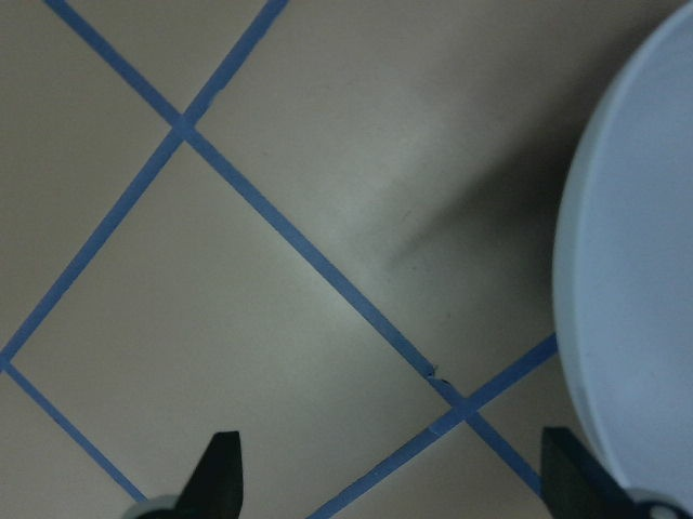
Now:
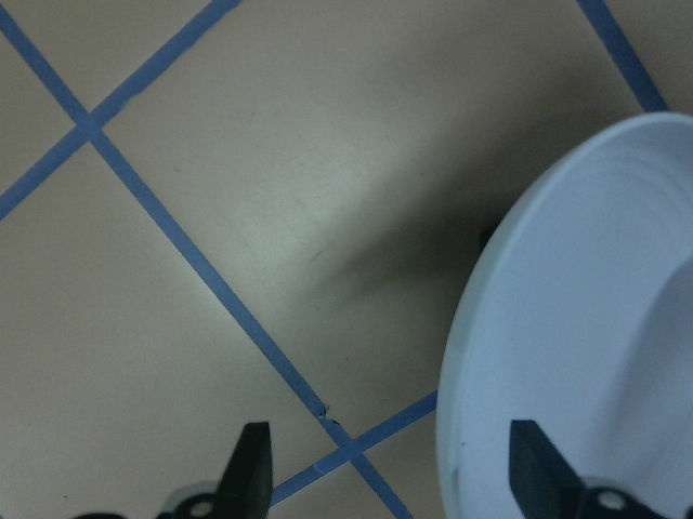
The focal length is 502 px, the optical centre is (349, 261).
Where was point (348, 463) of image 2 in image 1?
[463, 423]
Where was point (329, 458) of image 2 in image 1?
[443, 420]
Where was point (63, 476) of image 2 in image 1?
[196, 457]
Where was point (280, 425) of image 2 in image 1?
[391, 390]
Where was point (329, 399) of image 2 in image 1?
[436, 359]
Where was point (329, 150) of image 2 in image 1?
[405, 109]
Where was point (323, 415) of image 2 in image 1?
[432, 375]
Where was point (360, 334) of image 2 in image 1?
[458, 289]
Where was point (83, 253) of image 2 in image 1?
[192, 245]
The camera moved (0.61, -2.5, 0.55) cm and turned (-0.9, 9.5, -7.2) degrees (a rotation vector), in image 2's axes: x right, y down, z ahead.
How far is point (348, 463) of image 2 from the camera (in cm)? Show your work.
Match in image 1: (463, 423)
Lens distortion: small
Without the rotation = (463, 423) rotated by (0.9, -9.5, 7.2) degrees = (358, 419)
Disparity in y = 419 - 463 = -44 px
Pixels from centre = 419 - 261 = 158 px
Depth = (focal length * move down - pixels from centre * move ahead) / disparity = (502 * (-2.5) - 158 * 0.55) / (-44) = (-1255 - 86.9) / (-44) = -1341.9 / (-44) = 30.5 cm
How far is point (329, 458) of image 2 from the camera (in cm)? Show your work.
Match in image 1: (443, 420)
Lens distortion: small
Without the rotation = (443, 420) rotated by (0.9, -9.5, 7.2) degrees = (339, 414)
Disparity in y = 414 - 458 = -44 px
Pixels from centre = 414 - 261 = 153 px
Depth = (focal length * move down - pixels from centre * move ahead) / disparity = (502 * (-2.5) - 153 * 0.55) / (-44) = (-1255 - 84.15) / (-44) = -1339.15 / (-44) = 30.4 cm
